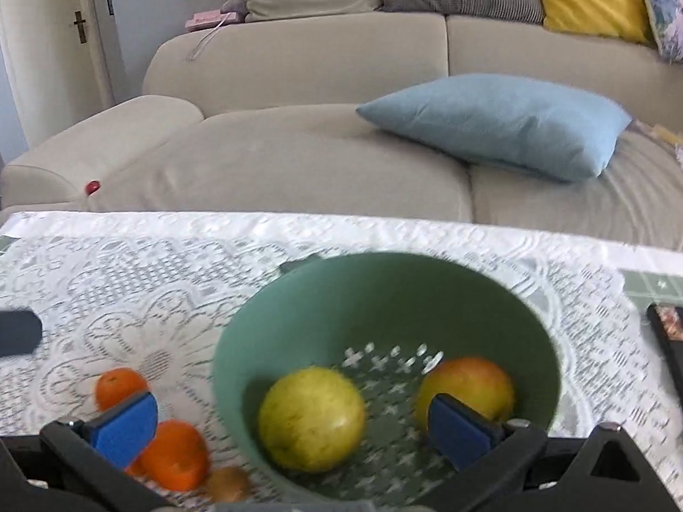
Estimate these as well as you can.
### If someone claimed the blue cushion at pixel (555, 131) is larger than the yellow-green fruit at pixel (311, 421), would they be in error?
No

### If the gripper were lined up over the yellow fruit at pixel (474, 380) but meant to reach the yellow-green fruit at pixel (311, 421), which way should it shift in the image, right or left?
Left

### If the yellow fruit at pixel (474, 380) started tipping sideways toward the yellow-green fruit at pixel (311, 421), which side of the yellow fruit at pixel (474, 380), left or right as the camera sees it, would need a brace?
Left

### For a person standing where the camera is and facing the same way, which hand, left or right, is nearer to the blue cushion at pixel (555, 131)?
Right

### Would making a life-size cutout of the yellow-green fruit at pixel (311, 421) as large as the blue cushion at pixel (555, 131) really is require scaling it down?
No

